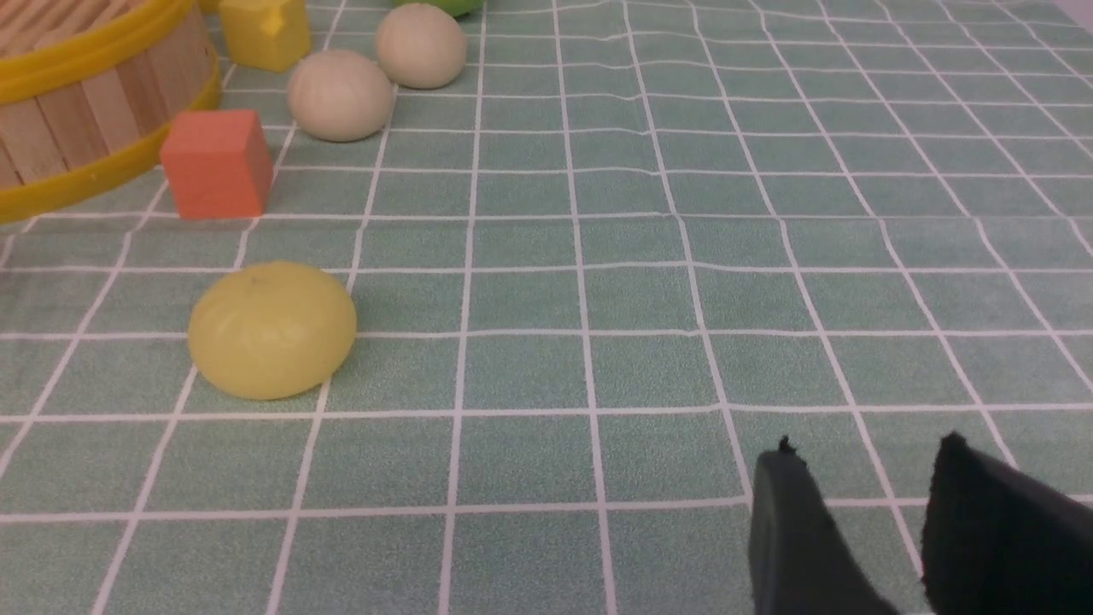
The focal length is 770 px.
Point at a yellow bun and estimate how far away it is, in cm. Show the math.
Position in the image: (271, 334)
Edges: (272, 262), (272, 399)
Span in pixels = 399 − 262 = 137 px
Real span ≈ 4.7 cm
Depth = focal length × real span / span in pixels = 770 × 4.7 / 137 = 26.4 cm
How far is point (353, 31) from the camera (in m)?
0.499
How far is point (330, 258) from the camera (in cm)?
32.9
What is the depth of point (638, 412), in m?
0.271
